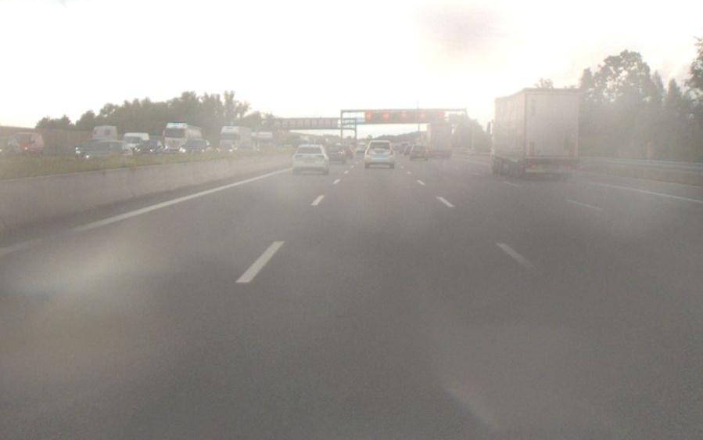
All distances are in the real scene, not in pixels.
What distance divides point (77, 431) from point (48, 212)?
18588mm

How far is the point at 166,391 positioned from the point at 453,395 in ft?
5.87

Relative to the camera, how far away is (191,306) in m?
11.9

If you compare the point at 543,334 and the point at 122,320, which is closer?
the point at 543,334

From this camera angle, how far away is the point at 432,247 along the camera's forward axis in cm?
1887

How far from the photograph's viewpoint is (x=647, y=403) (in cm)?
759

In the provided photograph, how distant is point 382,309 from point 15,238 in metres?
10.2

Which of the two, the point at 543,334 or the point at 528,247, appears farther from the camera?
the point at 528,247

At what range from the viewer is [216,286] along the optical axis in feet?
44.5

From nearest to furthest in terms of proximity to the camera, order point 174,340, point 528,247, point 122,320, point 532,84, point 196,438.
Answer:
point 196,438 < point 174,340 < point 122,320 < point 528,247 < point 532,84

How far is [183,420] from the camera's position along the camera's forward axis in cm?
717

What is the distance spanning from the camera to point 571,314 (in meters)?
11.4

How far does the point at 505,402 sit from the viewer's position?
7.61 m

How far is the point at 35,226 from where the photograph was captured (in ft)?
76.0

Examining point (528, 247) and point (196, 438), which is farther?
point (528, 247)

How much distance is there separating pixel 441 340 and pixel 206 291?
4.04 m

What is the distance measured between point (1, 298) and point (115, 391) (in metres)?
5.28

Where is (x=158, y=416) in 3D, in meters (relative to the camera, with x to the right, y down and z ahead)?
(-1.09, 1.05, 7.25)

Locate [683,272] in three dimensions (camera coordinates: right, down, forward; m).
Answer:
(4.05, 0.61, 15.35)

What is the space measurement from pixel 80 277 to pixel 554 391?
8.11m

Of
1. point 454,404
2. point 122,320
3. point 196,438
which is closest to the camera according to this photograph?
point 196,438

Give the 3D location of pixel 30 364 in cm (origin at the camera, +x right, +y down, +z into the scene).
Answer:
(-221, 94, 886)

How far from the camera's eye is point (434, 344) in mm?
9733
